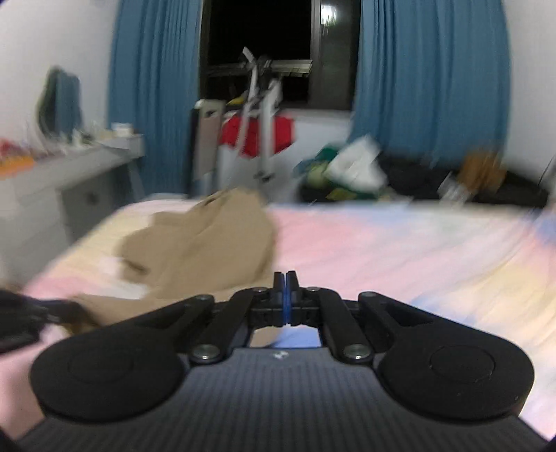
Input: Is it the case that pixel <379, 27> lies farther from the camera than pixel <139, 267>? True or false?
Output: true
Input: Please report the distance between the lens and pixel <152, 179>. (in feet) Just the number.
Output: 6.0
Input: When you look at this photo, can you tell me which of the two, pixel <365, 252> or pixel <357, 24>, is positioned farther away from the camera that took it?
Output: pixel <357, 24>
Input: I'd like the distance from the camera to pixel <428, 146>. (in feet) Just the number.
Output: 5.1
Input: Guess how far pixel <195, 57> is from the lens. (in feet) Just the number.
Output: 4.9
